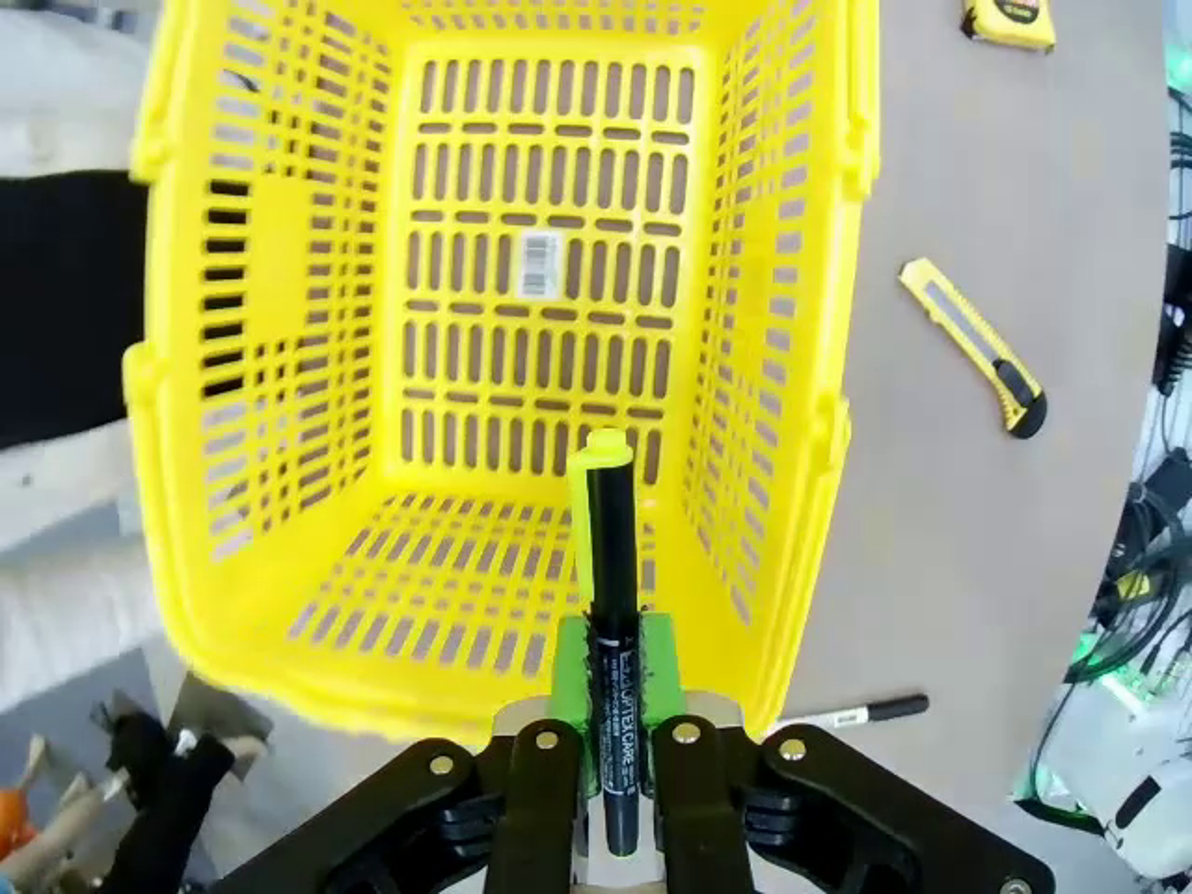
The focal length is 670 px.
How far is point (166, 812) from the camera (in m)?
1.325
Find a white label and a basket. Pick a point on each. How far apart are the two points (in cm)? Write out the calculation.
White label: at (541, 246), depth ≈ 37.4 cm
Basket: at (466, 233), depth ≈ 37.5 cm
Difference across the image ≈ 4.5 cm
Depth difference = 37.5 − 37.4 = 0.1 cm
Distance = √(difference across the image² + depth difference²) = √(4.5² + 0.1²) = 4.5 cm
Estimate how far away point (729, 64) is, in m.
0.316
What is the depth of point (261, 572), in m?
0.290
